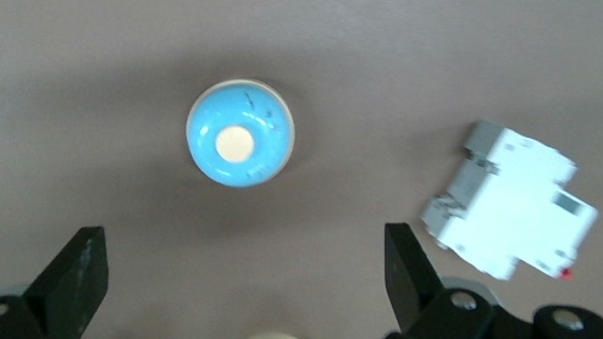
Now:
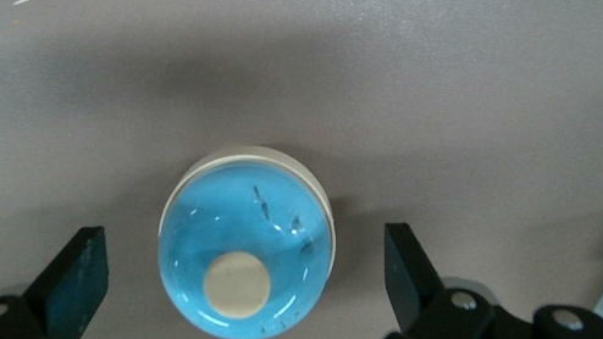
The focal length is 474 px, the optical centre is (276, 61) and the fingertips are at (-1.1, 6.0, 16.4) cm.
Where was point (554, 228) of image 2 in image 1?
[427, 135]
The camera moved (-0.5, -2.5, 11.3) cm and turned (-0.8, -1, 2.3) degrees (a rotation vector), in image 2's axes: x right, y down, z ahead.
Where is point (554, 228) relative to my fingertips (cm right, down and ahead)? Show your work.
Same point in image 1: (427, 135)
Lens distortion: small
Corrected for the turn = (427, 135) rotated by (0.8, 1, -2.3) degrees = (439, 122)
Parallax in x = 439 - 554 = -115 px
Pixels from centre = 439 - 276 = 163 px
Depth = (focal length * move right - pixels from centre * move ahead) / parallax = (474 * (-0.5) - 163 * 11.3) / (-115) = (-237 - 1841.9) / (-115) = -2078.9 / (-115) = 18.1 cm
Right of the camera: about 10.8 cm
Down from the camera: about 6.5 cm
From the fingertips = (right, down, depth) - fingertips = (10.8, 6.5, 18.1) - (-1.1, 6.0, 16.4) = (11.9, 0.5, 1.7) cm
Between the fingers? no
